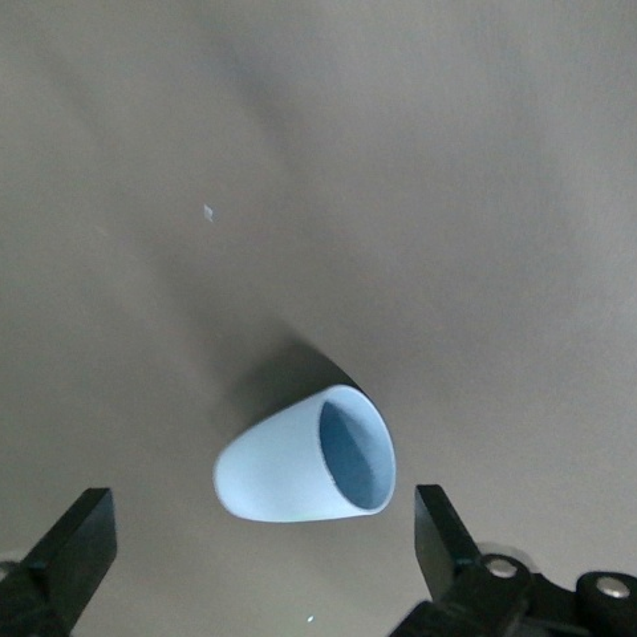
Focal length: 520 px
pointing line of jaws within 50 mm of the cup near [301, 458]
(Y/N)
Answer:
Y
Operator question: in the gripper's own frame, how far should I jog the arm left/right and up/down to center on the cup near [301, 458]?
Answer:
right by 1.2 cm, down by 2.4 cm
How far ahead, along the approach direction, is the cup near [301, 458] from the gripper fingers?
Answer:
12.4 cm
